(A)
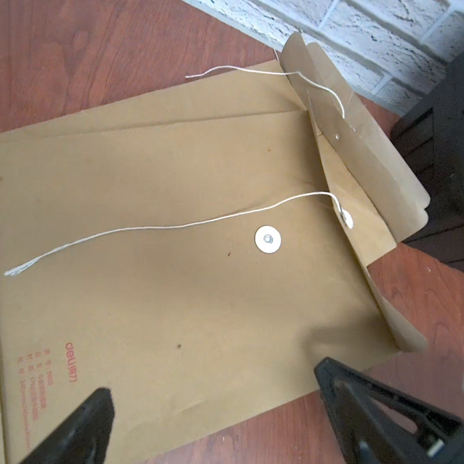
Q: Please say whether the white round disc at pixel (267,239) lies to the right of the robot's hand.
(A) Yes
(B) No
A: A
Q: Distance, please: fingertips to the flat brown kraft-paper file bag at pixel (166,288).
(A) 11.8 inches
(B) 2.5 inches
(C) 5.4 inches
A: C
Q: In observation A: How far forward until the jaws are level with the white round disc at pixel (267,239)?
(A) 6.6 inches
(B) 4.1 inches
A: A
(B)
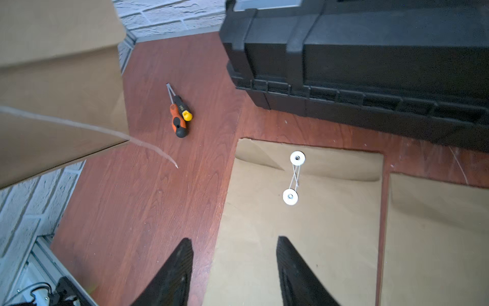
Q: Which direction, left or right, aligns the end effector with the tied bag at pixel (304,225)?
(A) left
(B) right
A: B
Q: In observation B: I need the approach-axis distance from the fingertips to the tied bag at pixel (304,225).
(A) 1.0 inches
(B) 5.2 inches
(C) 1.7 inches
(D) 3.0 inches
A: B
